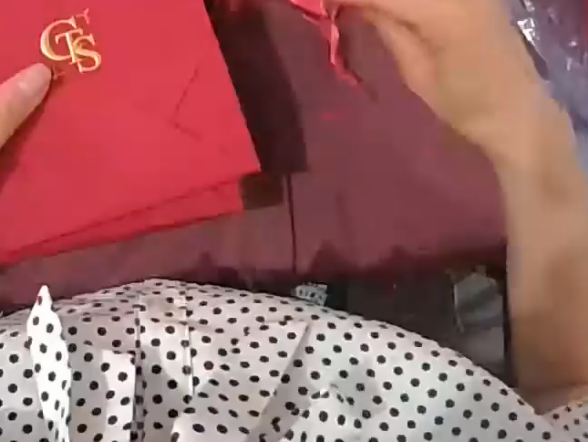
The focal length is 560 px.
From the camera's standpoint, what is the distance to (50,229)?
0.796 feet

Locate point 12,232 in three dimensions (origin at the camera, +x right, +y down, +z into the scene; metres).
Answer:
(-0.131, 0.007, 0.237)

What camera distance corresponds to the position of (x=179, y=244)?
12.39 inches

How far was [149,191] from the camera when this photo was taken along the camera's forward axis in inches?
10.03

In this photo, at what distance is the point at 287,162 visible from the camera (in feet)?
1.061

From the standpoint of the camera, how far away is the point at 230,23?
31.3 cm

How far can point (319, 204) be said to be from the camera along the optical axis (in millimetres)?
330

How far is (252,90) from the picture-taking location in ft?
1.046

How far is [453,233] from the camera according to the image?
350 mm

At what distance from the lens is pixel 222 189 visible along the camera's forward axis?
0.267 metres
